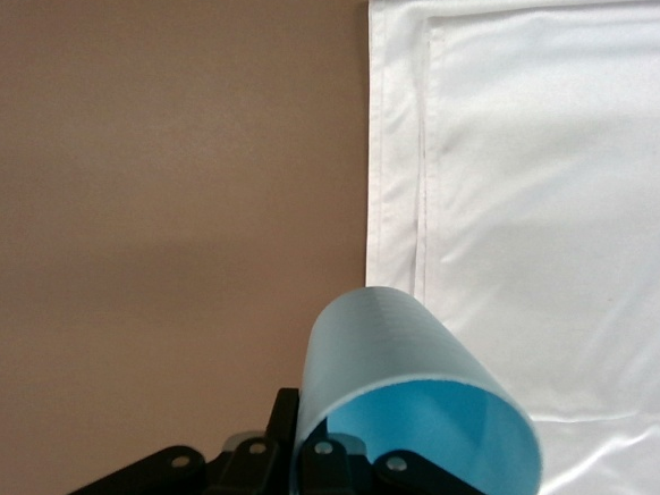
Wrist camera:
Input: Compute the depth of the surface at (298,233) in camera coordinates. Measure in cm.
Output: 37.8 centimetres
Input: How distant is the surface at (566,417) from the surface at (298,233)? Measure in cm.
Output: 30.6 centimetres
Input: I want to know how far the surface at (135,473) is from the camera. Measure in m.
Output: 0.103 metres
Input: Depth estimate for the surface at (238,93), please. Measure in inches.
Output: 13.9 inches
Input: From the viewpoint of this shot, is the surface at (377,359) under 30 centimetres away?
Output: yes
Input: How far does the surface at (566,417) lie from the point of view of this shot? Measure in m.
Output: 0.409 metres
